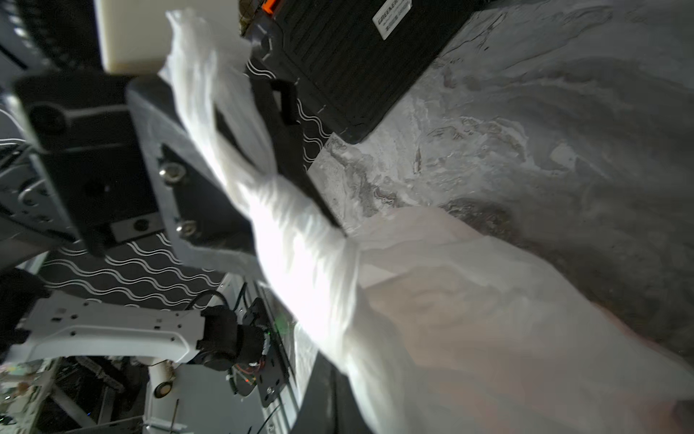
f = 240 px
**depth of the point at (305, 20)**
0.371 m.

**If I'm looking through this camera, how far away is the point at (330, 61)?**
0.418 m.

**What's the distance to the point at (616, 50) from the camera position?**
0.290 m.

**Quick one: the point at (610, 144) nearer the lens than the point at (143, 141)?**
No.

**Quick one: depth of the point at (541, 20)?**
0.366 m.

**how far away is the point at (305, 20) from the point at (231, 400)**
0.673 m.

